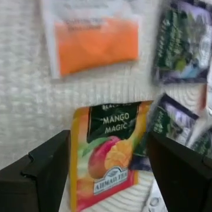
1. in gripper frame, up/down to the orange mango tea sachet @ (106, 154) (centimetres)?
down by 2.3cm
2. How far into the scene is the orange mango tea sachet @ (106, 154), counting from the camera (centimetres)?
13.7cm
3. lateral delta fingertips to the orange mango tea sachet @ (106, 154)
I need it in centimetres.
left by 0.3cm
